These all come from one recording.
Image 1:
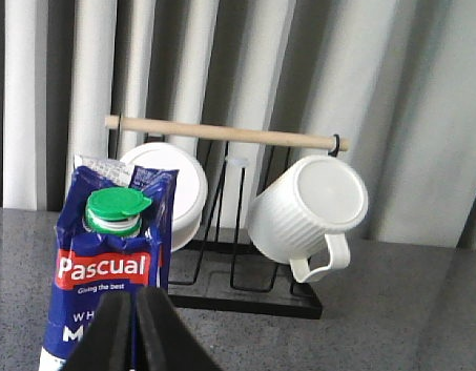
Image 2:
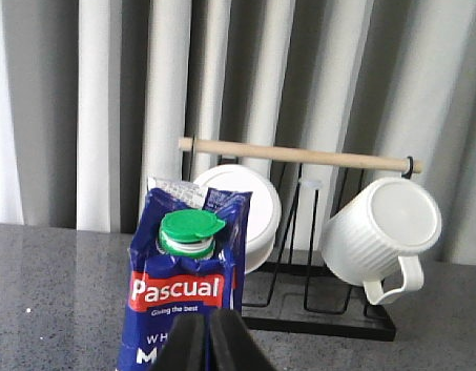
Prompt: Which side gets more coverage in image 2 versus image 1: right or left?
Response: left

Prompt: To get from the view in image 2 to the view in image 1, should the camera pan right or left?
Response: right

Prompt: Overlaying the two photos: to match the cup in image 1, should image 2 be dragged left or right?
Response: left

